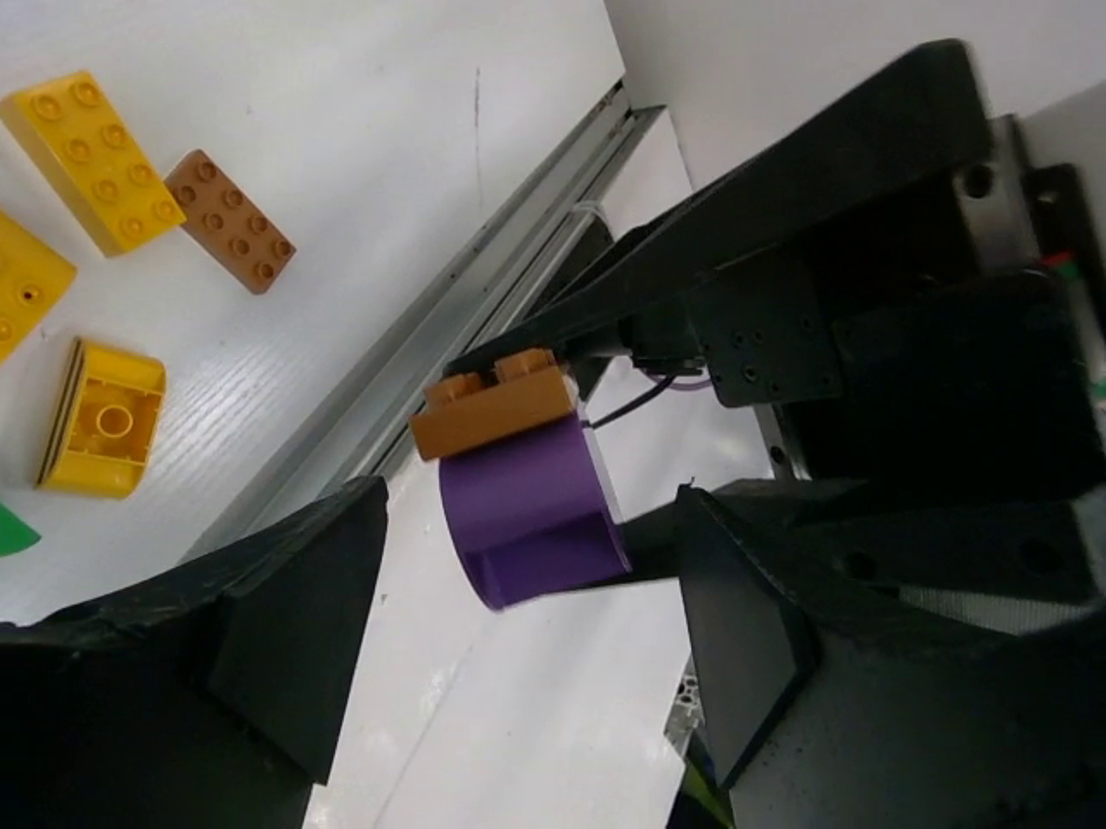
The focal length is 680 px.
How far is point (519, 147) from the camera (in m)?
0.514
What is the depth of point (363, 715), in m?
0.402
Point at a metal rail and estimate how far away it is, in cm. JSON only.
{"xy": [469, 294], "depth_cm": 48.2}
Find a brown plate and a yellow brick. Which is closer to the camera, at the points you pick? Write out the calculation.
Brown plate: pixel (230, 220), depth: about 31.9 cm
Yellow brick: pixel (90, 156), depth: about 26.0 cm
Comparison: 26.0 < 31.9
Answer: yellow brick
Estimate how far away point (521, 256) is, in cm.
53.3
